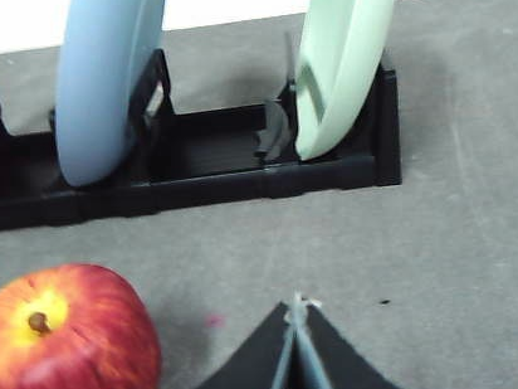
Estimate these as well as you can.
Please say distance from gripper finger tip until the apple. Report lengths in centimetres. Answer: Looks like 12.3 cm.
